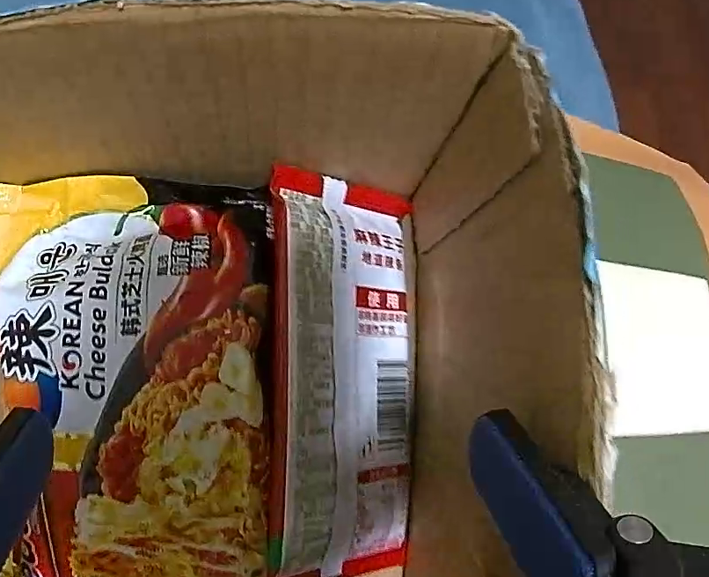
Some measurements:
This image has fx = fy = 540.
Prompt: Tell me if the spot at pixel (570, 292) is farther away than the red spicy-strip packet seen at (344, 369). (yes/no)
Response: No

